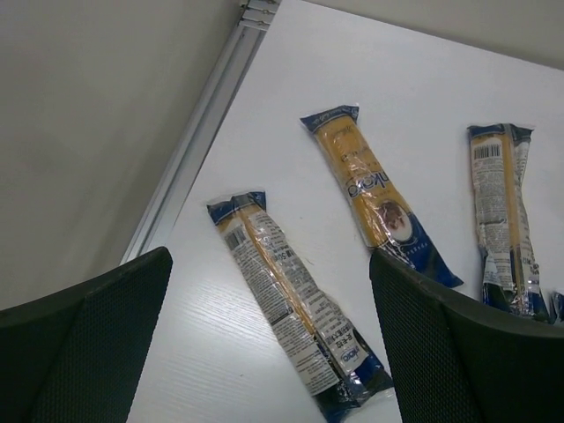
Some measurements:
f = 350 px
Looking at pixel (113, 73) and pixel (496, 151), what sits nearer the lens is pixel (113, 73).
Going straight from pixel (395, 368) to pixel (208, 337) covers 31.5 centimetres.
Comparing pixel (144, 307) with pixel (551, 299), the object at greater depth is pixel (551, 299).
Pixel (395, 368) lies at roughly 11.2 centimetres from the camera.
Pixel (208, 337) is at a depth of 38.9 centimetres.
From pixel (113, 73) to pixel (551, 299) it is 57.4 centimetres.
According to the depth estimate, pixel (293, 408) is 36.6 centimetres from the camera.
